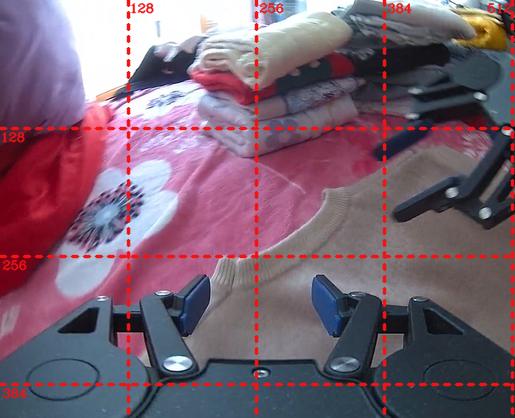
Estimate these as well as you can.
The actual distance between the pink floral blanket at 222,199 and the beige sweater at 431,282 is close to 220 mm.
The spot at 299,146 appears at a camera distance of 376 mm.
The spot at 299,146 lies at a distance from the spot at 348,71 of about 138 mm.
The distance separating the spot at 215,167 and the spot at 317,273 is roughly 206 mm.
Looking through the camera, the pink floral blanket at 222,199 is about 302 mm away.
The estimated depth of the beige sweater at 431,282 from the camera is 190 mm.
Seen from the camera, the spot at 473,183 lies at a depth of 143 mm.
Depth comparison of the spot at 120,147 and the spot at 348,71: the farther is the spot at 120,147.
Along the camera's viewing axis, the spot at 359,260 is 212 mm out.
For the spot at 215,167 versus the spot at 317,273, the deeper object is the spot at 215,167.
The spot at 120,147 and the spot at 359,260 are 440 mm apart.
